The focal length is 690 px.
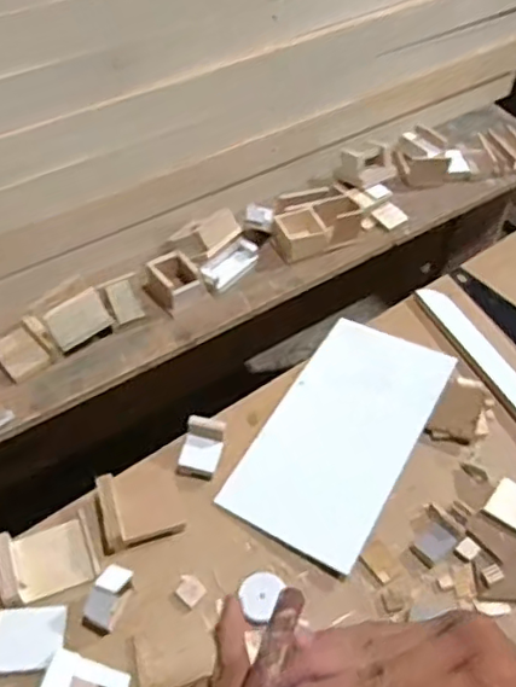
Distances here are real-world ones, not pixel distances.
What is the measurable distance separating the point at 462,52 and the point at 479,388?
66.6 cm

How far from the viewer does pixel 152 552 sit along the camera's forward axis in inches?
32.68

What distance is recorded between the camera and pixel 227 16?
997 millimetres

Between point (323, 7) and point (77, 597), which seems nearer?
point (77, 597)

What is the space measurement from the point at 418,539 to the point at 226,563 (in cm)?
23.1

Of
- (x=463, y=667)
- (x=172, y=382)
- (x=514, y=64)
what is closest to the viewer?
(x=463, y=667)

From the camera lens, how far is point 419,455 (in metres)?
0.897

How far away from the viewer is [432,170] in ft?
4.039

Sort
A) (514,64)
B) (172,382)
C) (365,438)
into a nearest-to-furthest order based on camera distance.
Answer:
(365,438) < (172,382) < (514,64)

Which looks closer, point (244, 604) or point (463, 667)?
point (463, 667)

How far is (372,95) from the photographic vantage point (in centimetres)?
118.0

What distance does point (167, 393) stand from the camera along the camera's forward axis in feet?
3.385

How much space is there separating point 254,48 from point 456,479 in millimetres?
680

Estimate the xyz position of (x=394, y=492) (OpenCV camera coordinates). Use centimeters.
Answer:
(17.2, 18.6, 86.6)

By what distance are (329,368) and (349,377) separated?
0.034 metres

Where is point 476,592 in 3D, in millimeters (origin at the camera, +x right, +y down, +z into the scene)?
(253, 287, 795)

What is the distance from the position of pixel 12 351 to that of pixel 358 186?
620 mm

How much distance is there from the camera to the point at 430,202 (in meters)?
1.231

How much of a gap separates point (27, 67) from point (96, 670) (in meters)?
0.777

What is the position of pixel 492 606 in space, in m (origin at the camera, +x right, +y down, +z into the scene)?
(0.270, 0.303, 0.792)

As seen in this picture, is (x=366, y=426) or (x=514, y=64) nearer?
(x=366, y=426)

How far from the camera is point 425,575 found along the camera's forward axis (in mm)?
807

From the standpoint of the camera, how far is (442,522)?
0.832 metres
